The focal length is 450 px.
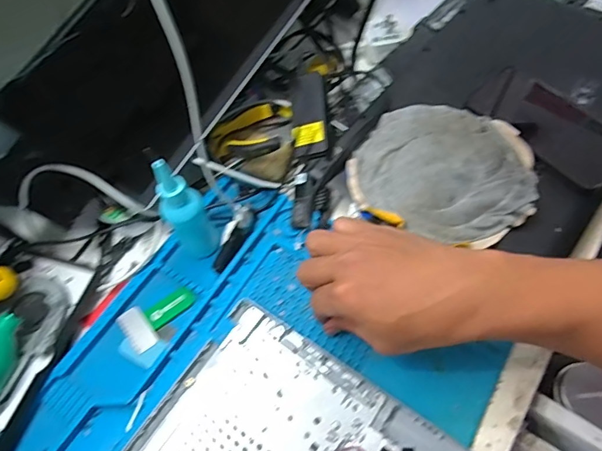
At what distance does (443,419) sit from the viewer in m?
0.342

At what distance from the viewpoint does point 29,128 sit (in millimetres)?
475

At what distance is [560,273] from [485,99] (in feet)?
0.722

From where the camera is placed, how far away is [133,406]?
37.3cm

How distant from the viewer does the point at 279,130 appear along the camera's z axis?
488mm

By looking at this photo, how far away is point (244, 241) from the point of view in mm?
438

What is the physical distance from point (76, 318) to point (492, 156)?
412 millimetres

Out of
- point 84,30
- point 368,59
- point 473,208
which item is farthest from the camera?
point 368,59

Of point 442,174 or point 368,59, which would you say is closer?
point 442,174

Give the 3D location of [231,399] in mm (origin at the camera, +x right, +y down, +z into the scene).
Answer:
(-55, 139, 356)

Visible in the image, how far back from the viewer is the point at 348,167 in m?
0.425

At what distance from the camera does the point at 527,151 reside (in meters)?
0.416

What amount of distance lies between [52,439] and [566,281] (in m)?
0.407

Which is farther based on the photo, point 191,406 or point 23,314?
point 23,314

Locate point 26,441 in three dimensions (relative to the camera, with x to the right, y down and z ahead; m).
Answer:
(-0.220, 0.173, 0.361)

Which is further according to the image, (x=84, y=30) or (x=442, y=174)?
(x=84, y=30)

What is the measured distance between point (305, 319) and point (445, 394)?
0.130 meters

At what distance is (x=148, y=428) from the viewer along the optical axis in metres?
0.348

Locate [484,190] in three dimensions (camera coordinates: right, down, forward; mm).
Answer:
(160, -31, 390)

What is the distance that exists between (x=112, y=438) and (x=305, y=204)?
0.259 meters

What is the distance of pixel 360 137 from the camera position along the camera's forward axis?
44.5cm

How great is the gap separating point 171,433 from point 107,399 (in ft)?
0.224

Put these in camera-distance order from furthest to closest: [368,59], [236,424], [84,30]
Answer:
[368,59] → [84,30] → [236,424]
